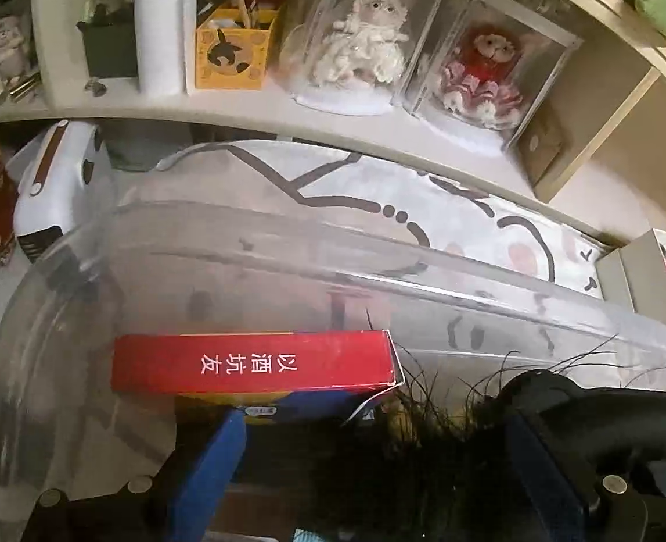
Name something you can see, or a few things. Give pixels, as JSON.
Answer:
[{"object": "clear container", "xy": [315, 261]}]

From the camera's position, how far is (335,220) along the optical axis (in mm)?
339

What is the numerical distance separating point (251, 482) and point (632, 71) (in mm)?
479

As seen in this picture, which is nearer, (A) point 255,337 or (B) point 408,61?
(A) point 255,337

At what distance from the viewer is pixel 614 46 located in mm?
250

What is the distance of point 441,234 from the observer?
0.35 m

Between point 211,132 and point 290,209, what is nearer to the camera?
point 290,209

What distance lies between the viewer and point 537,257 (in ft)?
1.24

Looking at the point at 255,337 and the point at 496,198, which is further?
the point at 496,198

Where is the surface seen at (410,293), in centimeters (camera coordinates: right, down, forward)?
(2.0, 0.6, 9.4)

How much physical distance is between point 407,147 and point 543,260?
0.21 metres

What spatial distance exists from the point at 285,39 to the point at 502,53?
280 millimetres

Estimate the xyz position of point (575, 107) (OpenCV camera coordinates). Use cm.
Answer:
(28.5, -21.2, 33.2)

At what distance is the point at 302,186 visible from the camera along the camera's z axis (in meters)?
0.35

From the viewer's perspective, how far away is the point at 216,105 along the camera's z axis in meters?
0.39

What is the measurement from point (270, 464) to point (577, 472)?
12.0 cm

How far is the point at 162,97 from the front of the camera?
0.38 meters

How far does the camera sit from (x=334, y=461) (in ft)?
0.43
